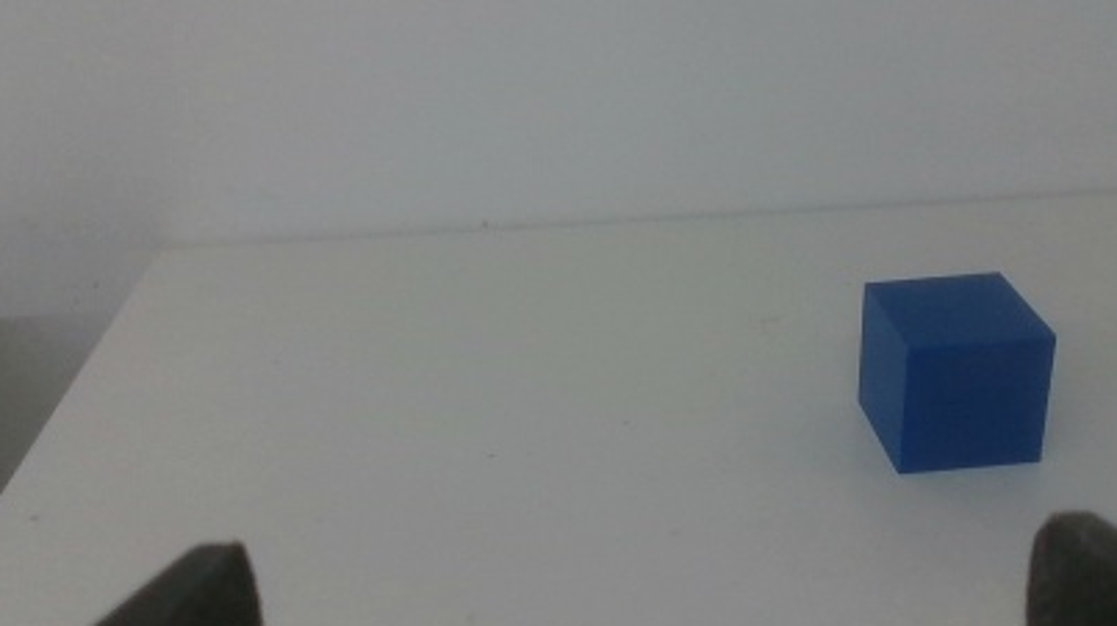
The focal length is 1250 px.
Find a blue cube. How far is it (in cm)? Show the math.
Pixel: (957, 342)
Opposite edges: (861, 380), (1052, 364)
Apparent span = √((1052 - 861)² + (380 - 364)²) = 192 px
True span ≈ 6.8 cm
Distance from the camera = focal length × true span / apparent span = 1250 × 6.8 / 192 = 44.3 cm
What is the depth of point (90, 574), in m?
0.409
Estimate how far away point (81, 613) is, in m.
0.392
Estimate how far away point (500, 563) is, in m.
0.406
